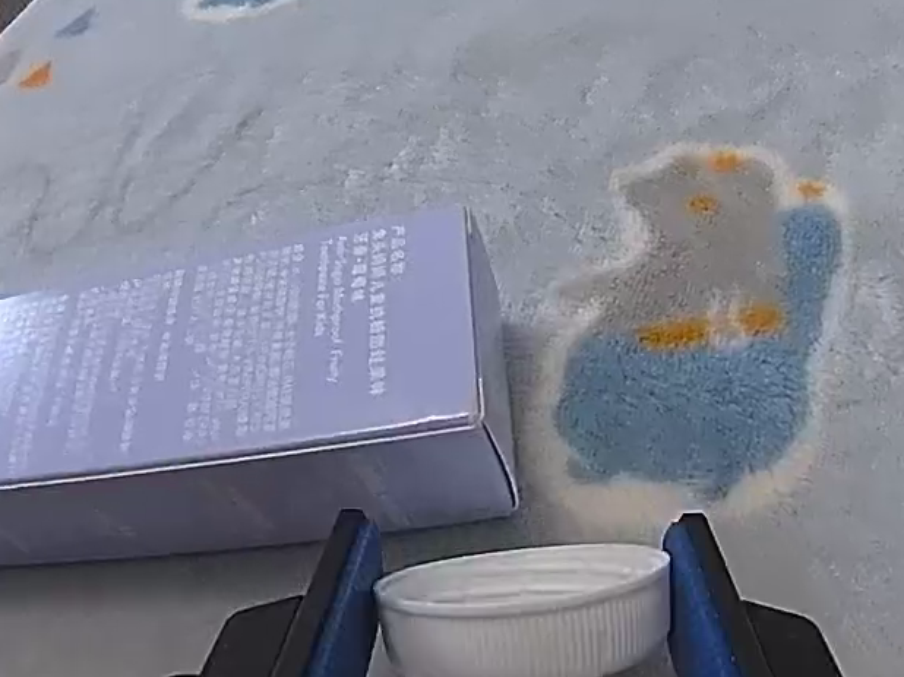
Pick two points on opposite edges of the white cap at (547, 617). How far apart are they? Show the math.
True size ≈ 3.5 cm
Edges: (382, 634), (668, 605)
Size in the image = √((668 − 382)² + (634 − 605)²) = 287 px
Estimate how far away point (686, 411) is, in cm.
15.4
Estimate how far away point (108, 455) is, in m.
0.13
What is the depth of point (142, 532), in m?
0.14
